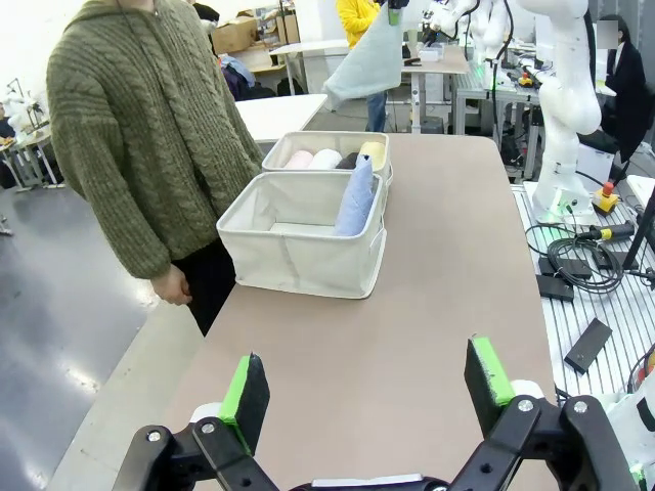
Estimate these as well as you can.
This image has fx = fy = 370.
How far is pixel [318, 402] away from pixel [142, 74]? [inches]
~25.0 inches
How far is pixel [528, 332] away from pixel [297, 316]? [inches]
~16.1 inches
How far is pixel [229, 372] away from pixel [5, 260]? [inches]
~144.6 inches
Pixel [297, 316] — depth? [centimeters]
~65.5 centimeters
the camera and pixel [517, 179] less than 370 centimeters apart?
Yep
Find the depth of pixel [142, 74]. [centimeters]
~56.4 centimeters
